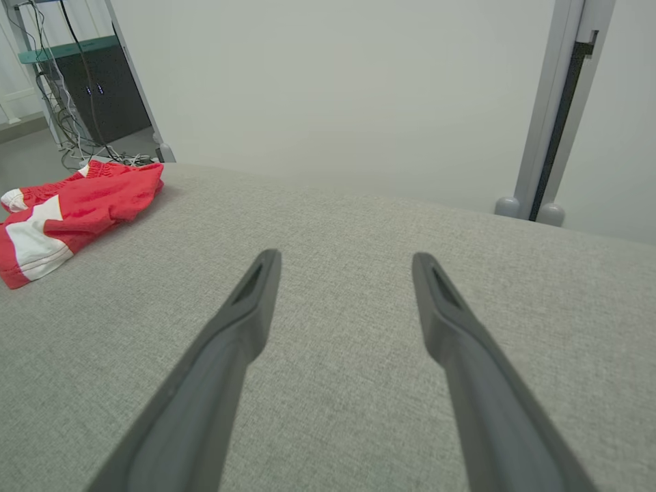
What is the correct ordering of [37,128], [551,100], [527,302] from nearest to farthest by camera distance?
[527,302]
[551,100]
[37,128]

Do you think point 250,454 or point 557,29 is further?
point 557,29

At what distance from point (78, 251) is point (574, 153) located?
65.9cm

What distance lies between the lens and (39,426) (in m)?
0.20

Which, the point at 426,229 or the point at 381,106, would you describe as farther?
the point at 381,106

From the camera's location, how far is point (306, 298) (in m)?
0.25

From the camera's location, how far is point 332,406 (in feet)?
0.59

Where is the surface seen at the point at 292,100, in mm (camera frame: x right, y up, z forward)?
(-73, 308, 705)

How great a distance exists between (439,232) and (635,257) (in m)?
0.16

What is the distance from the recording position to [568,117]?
457mm

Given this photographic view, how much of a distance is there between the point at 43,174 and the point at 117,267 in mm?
2064

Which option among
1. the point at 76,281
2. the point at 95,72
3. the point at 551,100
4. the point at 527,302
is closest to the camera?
the point at 527,302

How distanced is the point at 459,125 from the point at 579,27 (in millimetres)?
200

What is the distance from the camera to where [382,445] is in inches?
6.34

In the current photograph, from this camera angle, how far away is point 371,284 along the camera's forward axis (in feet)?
0.82

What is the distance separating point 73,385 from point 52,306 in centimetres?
9.9

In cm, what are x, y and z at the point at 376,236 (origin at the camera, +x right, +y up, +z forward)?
(4.6, 1.0, 30.7)

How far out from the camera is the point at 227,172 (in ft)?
1.68

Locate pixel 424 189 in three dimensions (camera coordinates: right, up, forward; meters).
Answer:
(0.193, 0.113, 0.648)

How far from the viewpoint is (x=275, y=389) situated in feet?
0.63

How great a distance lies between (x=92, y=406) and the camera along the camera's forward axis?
0.20m

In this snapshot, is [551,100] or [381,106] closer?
[551,100]

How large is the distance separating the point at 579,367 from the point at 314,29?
643 millimetres
